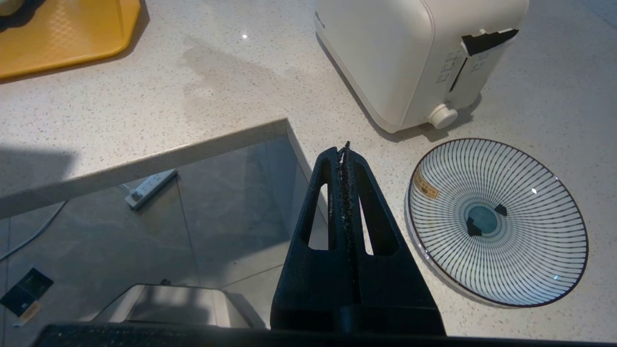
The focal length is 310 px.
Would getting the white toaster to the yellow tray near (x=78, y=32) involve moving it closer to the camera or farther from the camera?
Farther.
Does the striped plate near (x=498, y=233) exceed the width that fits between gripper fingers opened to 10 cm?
Yes.
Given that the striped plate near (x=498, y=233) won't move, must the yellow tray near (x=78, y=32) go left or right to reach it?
Right.
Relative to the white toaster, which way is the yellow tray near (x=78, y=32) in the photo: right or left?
Left.
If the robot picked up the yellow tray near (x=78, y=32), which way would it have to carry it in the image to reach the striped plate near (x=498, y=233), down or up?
Down.
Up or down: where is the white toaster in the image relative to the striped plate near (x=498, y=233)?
Up.
